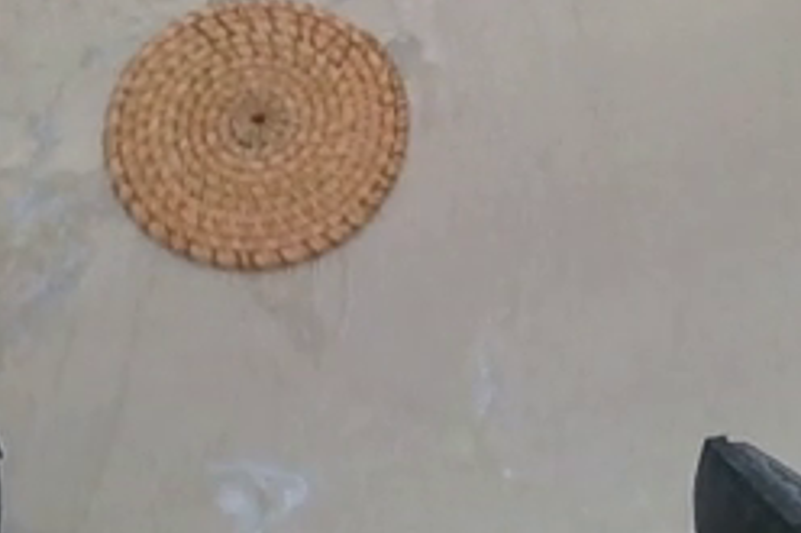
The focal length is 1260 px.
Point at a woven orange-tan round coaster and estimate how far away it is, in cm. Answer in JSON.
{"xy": [260, 111], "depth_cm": 44.8}
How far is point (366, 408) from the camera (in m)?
0.412
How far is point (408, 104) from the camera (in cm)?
45.4
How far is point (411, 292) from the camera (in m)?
0.427
